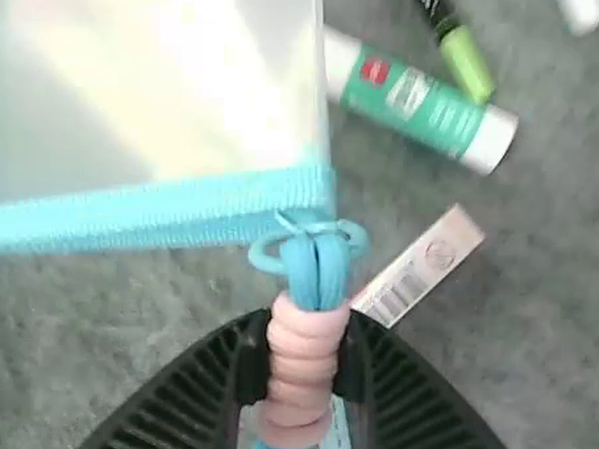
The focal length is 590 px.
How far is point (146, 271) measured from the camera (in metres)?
0.223

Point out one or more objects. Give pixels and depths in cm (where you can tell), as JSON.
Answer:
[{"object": "pouch", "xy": [107, 65]}, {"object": "pink coil", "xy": [304, 373], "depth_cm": 12.2}, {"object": "glue stick", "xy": [421, 116], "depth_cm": 21.0}]

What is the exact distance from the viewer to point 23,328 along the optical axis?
22.3 cm

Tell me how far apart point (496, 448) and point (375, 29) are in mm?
177

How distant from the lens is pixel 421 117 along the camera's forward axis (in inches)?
8.26

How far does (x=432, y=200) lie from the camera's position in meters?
0.222

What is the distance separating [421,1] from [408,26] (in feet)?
0.034

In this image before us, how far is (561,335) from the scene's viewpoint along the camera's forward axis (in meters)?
0.216

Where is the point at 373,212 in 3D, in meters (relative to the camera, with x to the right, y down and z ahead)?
(0.028, -0.004, 0.223)

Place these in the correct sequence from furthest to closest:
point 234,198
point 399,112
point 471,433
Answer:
point 399,112, point 234,198, point 471,433

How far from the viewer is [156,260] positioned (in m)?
0.223

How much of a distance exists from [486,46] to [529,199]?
62mm

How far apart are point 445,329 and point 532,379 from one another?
0.037 meters

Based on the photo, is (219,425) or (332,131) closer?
(219,425)

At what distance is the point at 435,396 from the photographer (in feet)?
0.330

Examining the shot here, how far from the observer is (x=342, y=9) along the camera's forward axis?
0.229m

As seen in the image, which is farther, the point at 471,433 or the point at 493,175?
the point at 493,175

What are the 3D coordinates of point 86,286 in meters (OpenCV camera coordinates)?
(-0.078, 0.023, 0.224)
